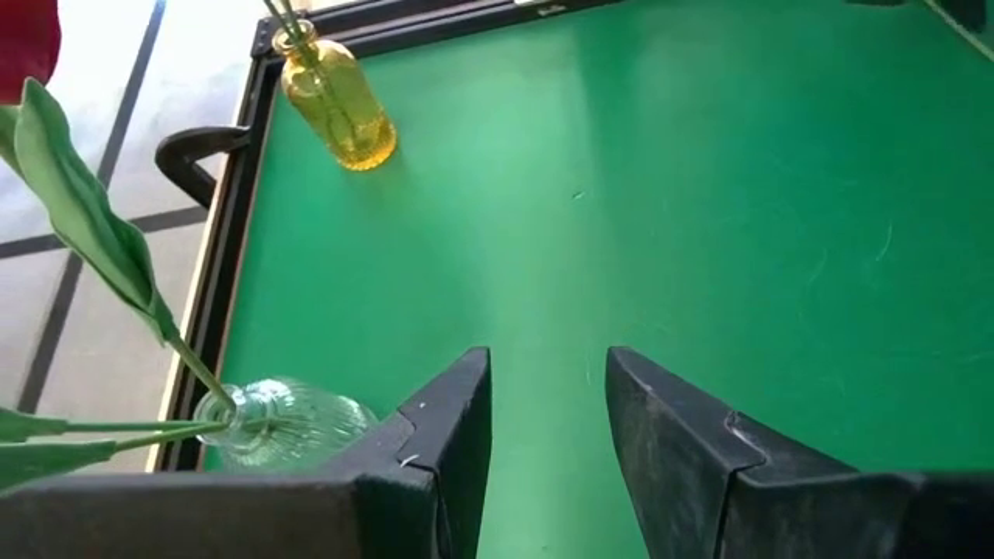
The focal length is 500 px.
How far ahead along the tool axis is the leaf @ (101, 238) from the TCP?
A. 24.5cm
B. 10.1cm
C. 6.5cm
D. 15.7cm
C. 6.5cm
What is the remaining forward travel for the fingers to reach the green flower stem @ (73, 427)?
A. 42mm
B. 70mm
B. 70mm
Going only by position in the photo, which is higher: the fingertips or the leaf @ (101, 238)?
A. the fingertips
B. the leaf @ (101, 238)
B. the leaf @ (101, 238)
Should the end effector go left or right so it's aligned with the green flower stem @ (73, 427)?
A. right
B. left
B. left
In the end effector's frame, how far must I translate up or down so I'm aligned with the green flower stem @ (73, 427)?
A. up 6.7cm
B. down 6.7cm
B. down 6.7cm
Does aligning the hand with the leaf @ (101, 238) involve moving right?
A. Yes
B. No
B. No
